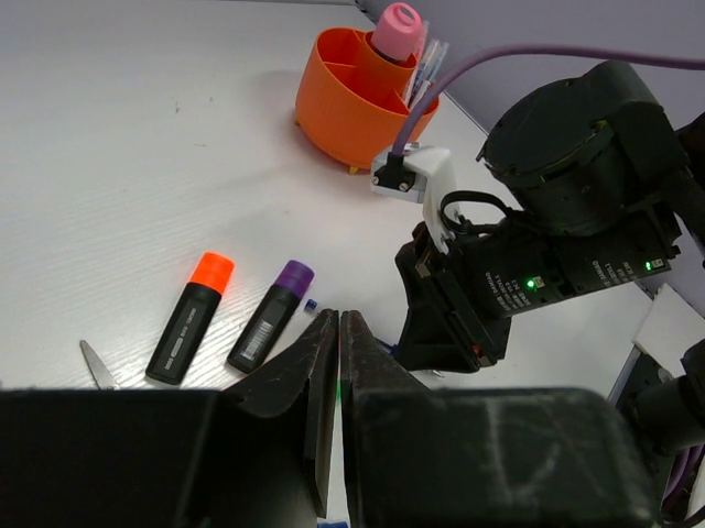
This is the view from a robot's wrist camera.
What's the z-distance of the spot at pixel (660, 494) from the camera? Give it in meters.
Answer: approx. 0.409 m
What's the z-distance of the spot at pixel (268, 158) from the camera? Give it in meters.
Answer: approx. 0.449 m
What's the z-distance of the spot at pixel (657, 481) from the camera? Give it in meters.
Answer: approx. 0.412 m
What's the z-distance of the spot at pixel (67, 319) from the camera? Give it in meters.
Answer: approx. 0.281 m
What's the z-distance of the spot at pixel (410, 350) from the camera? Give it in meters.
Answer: approx. 0.326 m
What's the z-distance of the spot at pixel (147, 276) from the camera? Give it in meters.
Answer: approx. 0.321 m
